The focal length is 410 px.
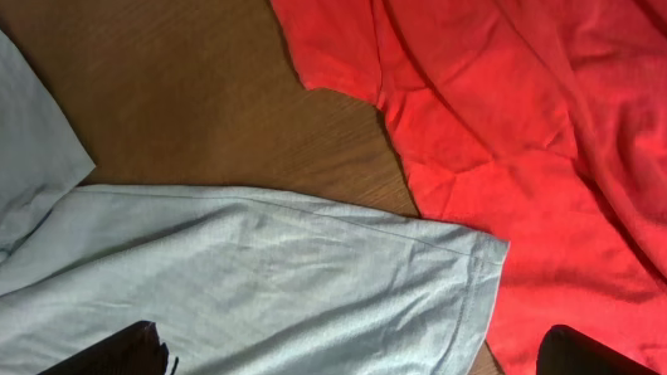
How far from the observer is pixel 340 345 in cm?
30.8

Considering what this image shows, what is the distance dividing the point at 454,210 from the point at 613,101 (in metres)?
0.14

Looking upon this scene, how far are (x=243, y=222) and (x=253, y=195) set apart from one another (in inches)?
0.86

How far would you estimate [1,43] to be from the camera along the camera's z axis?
13.56 inches

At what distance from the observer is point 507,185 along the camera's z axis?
0.29 m

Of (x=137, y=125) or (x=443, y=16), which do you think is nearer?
(x=443, y=16)

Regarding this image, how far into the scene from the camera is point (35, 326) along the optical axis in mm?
338

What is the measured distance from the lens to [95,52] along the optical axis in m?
0.33

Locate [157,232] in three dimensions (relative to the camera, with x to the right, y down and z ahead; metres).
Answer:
(-0.138, 0.035, 0.326)

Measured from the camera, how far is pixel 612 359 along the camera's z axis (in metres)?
0.07

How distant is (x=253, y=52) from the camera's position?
0.32 m

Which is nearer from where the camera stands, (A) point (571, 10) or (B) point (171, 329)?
(A) point (571, 10)

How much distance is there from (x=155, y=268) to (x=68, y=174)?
10.6cm

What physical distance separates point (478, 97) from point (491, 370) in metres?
0.20

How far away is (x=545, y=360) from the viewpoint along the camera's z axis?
9.1cm

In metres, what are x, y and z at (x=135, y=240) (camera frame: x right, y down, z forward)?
(-0.157, 0.043, 0.329)

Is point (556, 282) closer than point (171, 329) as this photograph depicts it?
Yes

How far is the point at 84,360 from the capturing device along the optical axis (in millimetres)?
72

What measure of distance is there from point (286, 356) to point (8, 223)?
254 mm

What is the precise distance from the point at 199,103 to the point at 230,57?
0.04 meters

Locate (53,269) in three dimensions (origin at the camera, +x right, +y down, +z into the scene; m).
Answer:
(-0.227, 0.067, 0.337)
